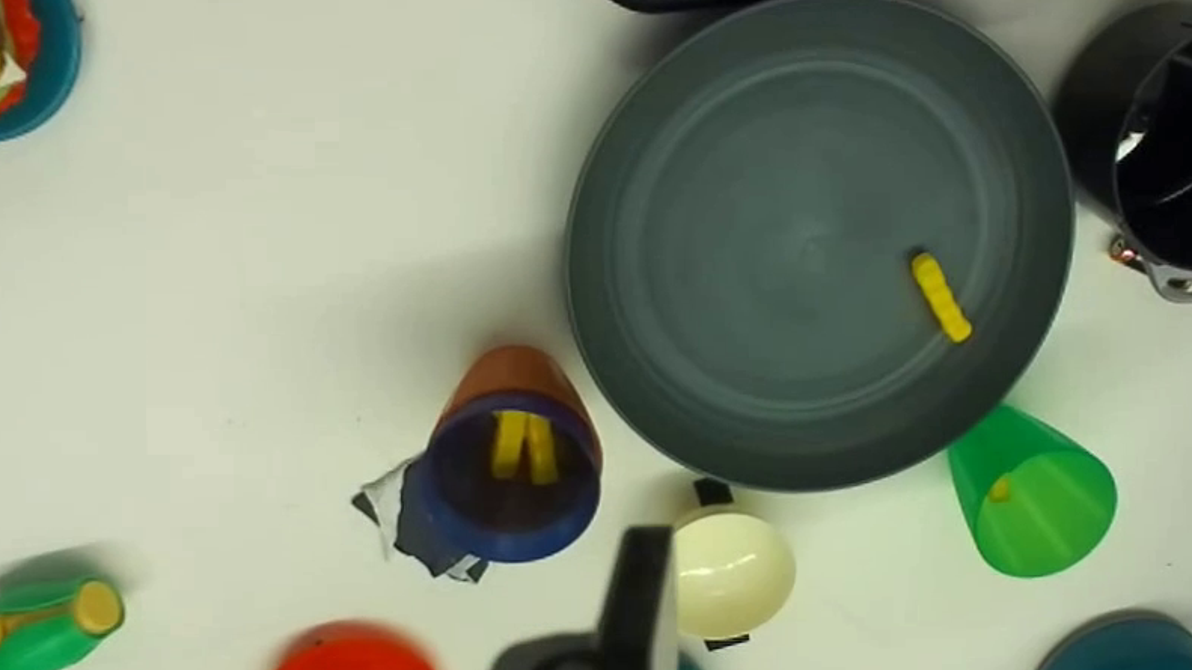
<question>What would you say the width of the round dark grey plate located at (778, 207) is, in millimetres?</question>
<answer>Around 246 millimetres.</answer>
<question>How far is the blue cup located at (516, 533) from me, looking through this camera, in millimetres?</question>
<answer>Around 491 millimetres.</answer>
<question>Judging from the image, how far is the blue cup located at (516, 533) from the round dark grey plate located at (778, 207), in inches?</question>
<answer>Around 7.9 inches.</answer>
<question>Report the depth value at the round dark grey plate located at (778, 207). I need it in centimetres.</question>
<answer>Around 54.1 centimetres.</answer>
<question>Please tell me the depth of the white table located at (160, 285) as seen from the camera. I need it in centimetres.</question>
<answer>Around 50.9 centimetres.</answer>
